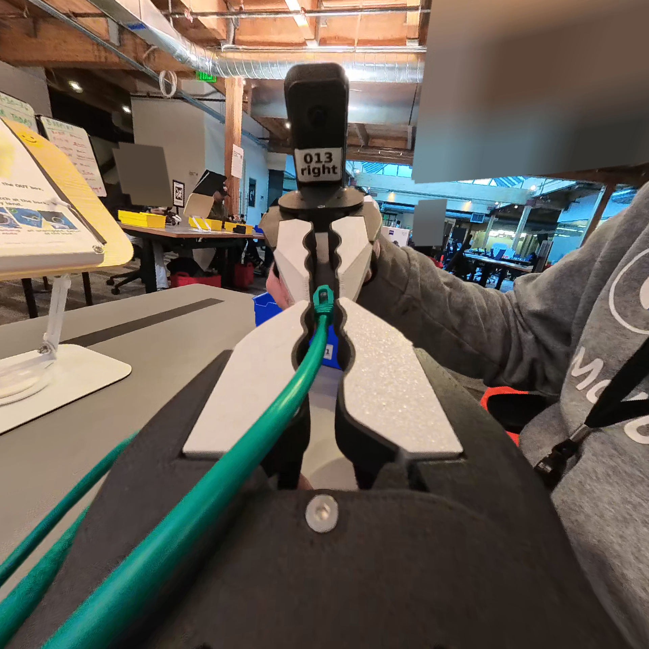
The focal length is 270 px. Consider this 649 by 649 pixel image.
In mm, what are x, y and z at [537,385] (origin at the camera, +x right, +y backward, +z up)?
(271, -346, -77)

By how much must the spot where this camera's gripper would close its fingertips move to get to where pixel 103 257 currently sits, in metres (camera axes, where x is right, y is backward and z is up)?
(-0.298, -0.225, 0.080)

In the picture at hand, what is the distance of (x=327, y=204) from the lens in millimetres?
219

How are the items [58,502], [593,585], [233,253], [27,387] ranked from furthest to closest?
[233,253] > [27,387] > [58,502] > [593,585]

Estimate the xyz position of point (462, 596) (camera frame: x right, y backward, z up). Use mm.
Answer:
(20, -40, -40)

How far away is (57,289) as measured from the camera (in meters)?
0.361

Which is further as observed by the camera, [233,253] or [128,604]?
[233,253]

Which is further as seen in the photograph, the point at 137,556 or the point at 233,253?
the point at 233,253

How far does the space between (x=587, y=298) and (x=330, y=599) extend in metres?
0.362

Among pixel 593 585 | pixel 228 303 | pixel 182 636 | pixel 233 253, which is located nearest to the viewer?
pixel 182 636

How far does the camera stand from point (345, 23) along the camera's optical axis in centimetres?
331.9

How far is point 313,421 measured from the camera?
0.364m

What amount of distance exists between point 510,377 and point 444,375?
1.113ft

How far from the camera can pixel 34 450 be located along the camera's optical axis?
0.883 feet

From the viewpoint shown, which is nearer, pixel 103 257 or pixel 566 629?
pixel 566 629

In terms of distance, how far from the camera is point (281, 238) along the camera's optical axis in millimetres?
190

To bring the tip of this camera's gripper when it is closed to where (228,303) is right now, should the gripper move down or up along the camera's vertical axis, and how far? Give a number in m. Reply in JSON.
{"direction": "up", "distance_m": 0.049}

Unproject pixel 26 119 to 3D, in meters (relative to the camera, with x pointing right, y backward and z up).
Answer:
(-1.206, -1.102, 0.831)

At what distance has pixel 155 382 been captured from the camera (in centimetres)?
39.5

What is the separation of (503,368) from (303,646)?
395 mm

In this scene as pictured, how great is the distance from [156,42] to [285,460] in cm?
491.7

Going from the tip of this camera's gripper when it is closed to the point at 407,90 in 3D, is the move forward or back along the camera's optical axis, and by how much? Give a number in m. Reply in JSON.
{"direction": "forward", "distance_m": 3.496}

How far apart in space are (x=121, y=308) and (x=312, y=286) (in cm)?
67.2

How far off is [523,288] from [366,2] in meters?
4.606

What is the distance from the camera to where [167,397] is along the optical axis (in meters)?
0.370

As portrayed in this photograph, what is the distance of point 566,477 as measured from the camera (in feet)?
0.619

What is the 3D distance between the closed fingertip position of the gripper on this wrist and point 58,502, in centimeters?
28.5
